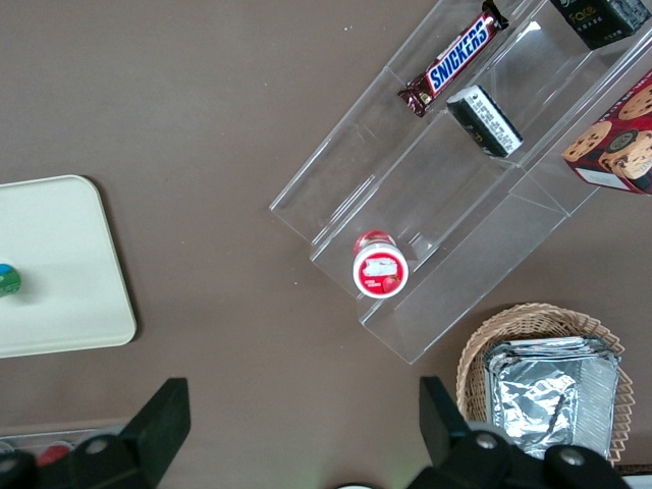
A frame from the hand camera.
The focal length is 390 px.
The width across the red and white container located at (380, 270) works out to 5.2 cm.
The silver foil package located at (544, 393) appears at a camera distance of 55.4 cm.
